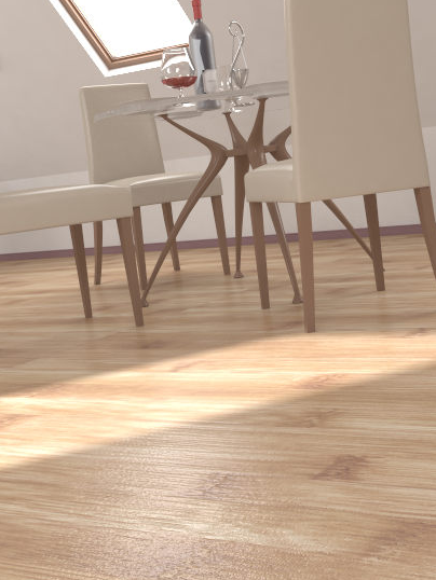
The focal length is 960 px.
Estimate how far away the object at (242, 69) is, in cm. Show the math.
Edges: (237, 21), (238, 88)
Real size ≈ 27.1 cm
Apparent size = sqrt((238 - 237)^2 + (88 - 21)^2) = 67 px
Depth = focal length * real size / apparent size = 960 * 27.1 / 67 = 388.3 cm
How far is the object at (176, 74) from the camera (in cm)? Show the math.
Edges: (181, 47), (181, 96)
Real size ≈ 17.7 cm
Apparent size = 96 - 47 = 49 px
Depth = focal length * real size / apparent size = 960 * 17.7 / 49 = 346.8 cm
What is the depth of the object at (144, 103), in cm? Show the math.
Edges: (115, 106), (180, 101)
Real size ≈ 24.2 cm
Apparent size = sqrt((180 - 115)^2 + (106 - 101)^2) = 65 px
Depth = focal length * real size / apparent size = 960 * 24.2 / 65 = 357.4 cm
